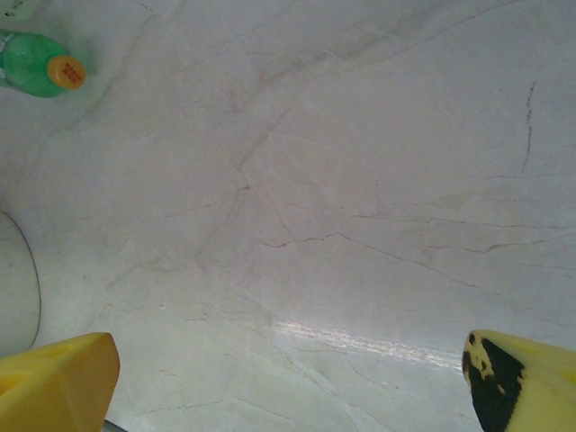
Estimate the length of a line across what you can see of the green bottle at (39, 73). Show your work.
Real span ≈ 5.8 cm
Opposite edges: (37, 95), (45, 36)
Span in pixels = sqrt((45 - 37)^2 + (95 - 36)^2) = 60 px
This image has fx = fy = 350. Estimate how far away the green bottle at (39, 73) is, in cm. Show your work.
Depth = focal length * real span / span in pixels = 350 * 5.8 / 60 = 33.8 cm
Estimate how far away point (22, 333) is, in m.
0.473
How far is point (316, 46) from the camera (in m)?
0.239
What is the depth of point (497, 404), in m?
0.080
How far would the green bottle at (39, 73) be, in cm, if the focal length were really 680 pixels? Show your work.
Depth = focal length * real span / span in pixels = 680 * 5.8 / 60 = 65.7 cm
